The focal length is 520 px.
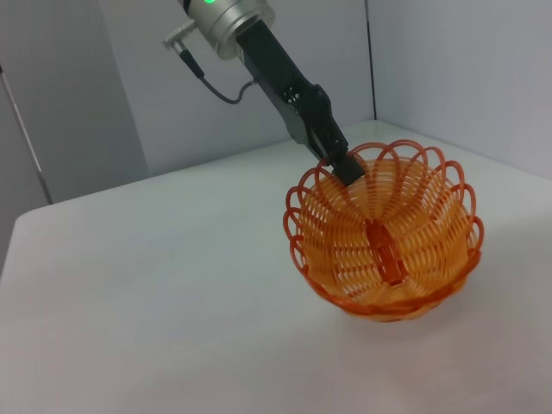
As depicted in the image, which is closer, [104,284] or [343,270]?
[343,270]

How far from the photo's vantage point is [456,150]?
0.70 metres

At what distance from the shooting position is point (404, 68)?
2.546ft

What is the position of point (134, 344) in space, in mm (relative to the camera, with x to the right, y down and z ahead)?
(-118, 110, 425)

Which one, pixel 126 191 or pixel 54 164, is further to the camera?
pixel 54 164

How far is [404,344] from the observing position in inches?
14.55

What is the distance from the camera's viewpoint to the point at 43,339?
17.95 inches

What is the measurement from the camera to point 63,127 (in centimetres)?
103.2

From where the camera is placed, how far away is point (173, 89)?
79.9cm

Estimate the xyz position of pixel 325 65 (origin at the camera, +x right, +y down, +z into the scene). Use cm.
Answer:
(7.0, -23.0, 84.2)

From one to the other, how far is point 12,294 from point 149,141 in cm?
35.0

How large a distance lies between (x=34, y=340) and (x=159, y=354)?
129 millimetres

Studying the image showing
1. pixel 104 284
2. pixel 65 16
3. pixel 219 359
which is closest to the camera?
pixel 219 359

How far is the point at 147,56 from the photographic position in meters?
0.77

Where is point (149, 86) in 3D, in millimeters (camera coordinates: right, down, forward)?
(-199, -183, 791)

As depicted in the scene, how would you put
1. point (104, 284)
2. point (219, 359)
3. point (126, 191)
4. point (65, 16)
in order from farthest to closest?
point (65, 16), point (126, 191), point (104, 284), point (219, 359)

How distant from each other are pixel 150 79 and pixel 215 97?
9.9cm

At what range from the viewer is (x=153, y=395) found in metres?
0.37

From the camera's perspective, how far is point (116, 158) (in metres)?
1.08

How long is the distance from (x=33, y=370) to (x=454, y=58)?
577mm

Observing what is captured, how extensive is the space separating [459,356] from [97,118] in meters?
0.89

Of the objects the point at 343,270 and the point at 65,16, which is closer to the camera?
the point at 343,270

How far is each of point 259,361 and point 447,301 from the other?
0.498 ft
